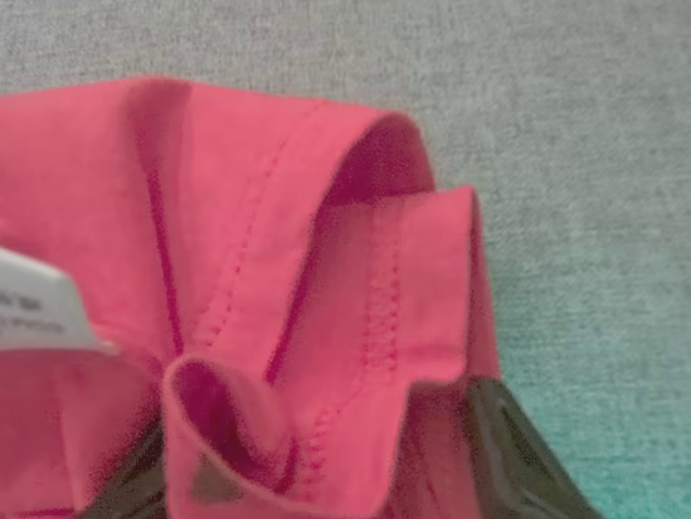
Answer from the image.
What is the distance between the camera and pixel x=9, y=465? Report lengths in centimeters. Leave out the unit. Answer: 9
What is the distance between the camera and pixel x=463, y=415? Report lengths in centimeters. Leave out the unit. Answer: 9
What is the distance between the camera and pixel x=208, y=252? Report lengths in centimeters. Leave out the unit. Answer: 10
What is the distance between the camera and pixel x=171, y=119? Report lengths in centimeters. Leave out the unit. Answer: 11
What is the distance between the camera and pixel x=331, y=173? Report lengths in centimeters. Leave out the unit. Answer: 10
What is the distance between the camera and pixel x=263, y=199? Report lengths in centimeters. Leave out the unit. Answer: 10
